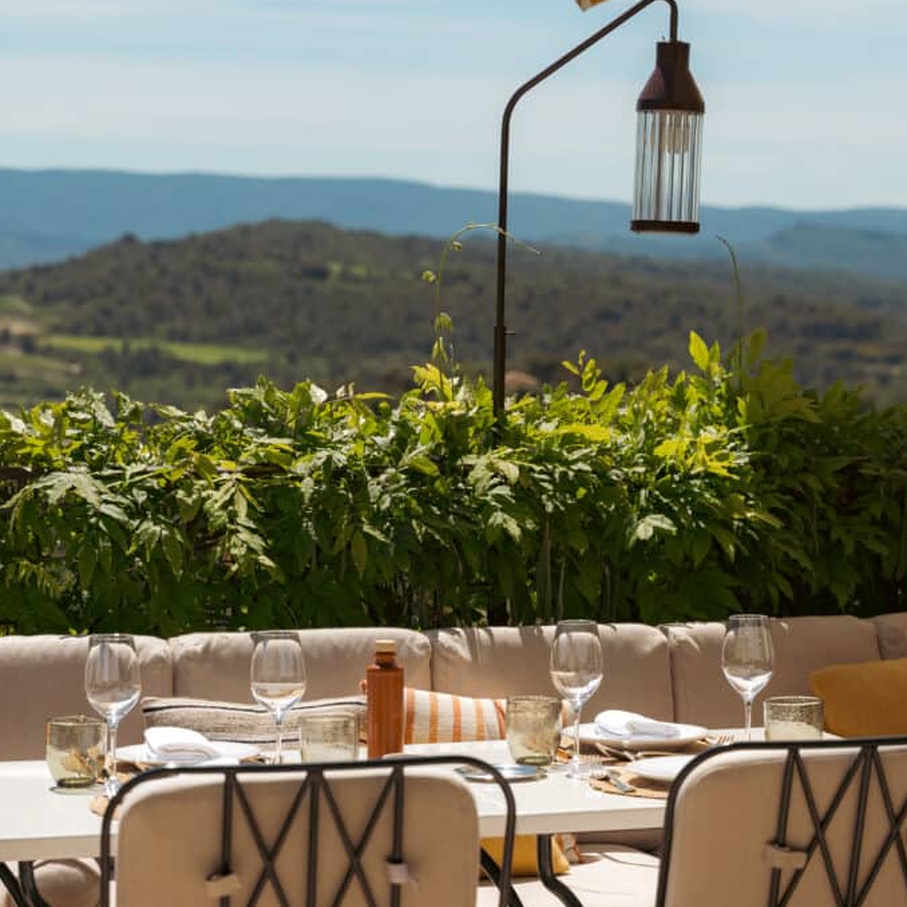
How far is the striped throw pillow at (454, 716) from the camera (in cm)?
406.6
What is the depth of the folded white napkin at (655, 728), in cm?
352.1
